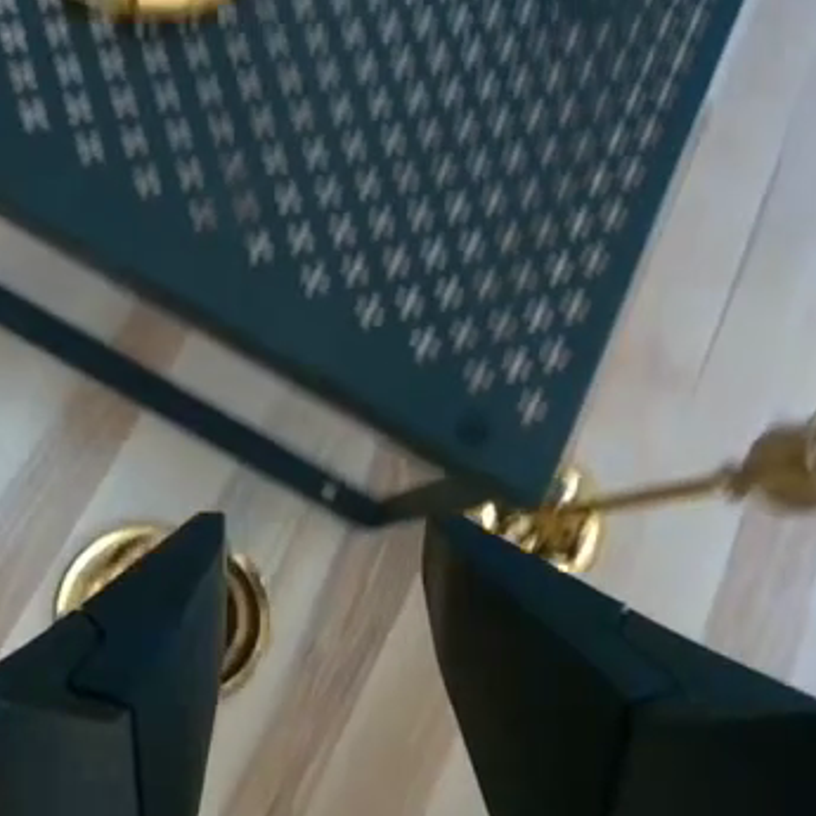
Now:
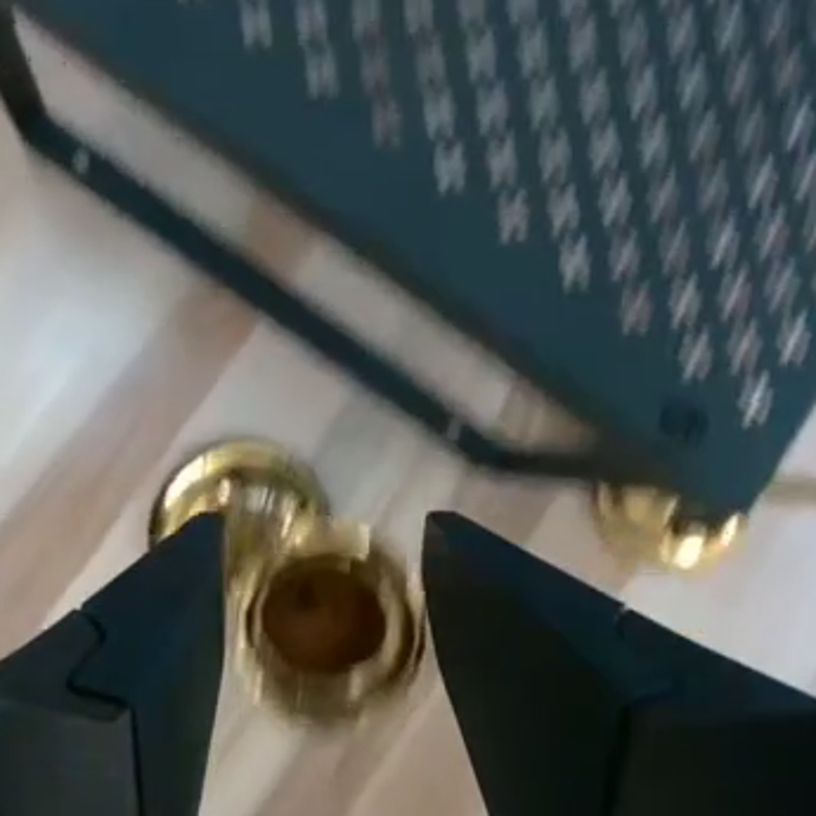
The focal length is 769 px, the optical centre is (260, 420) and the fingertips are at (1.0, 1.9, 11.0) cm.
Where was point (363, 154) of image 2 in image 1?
[185, 239]
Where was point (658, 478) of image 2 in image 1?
[490, 497]
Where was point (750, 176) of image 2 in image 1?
[499, 235]
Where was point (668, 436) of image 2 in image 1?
[467, 447]
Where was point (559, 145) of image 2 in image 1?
[345, 223]
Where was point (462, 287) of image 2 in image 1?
[281, 337]
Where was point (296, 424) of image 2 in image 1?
[186, 503]
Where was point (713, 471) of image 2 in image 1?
[505, 470]
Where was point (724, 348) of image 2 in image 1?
[500, 368]
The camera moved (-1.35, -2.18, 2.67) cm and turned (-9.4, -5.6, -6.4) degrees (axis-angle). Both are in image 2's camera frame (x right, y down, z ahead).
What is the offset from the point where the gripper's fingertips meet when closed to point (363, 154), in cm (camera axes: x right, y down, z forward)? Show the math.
In image 1: (185, 239)
Lens distortion: small
With the camera's turn undone = (185, 239) rotated by (9.4, 5.6, 6.4) degrees = (287, 97)
Parallax in x = 287 - 363 = -76 px
Pixels from centre = 287 - 260 = 27 px
Depth = (focal length * move right - pixels from centre * move ahead) / parallax = (769 * (-1.35) - 27 * 2.67) / (-76) = (-1038.15 - 72.09) / (-76) = -1110.24 / (-76) = 14.6 cm
Right of the camera = (x - centre x) * depth / focal length = (363 - 260) * 14.6 / 769 = 2.0 cm
Down from the camera = (y - centre y) * depth / focal length = (154 - 420) * 14.6 / 769 = -5.1 cm
From the fingertips = (right, down, depth) - fingertips = (2.0, -5.1, 14.6) - (1.0, 1.9, 11.0) = (1.0, -7.0, 3.6) cm
If I closed now, would that point be between the fingertips? no
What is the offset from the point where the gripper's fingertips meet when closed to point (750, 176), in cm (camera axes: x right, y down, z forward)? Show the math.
In image 1: (499, 235)
Lens distortion: small
With the camera's turn undone = (499, 235) rotated by (9.4, 5.6, 6.4) degrees = (629, 120)
Parallax in x = 629 - 750 = -121 px
Pixels from centre = 629 - 260 = 369 px
Depth = (focal length * move right - pixels from centre * move ahead) / parallax = (769 * (-1.35) - 369 * 2.67) / (-121) = (-1038.15 - 985.23) / (-121) = -2023.38 / (-121) = 16.7 cm
Right of the camera ≈ 10.8 cm
Down from the camera ≈ -5.4 cm
From the fingertips = (right, down, depth) - fingertips = (10.8, -5.4, 16.7) - (1.0, 1.9, 11.0) = (9.8, -7.3, 5.7) cm
If I closed now, would that point be between the fingertips? no
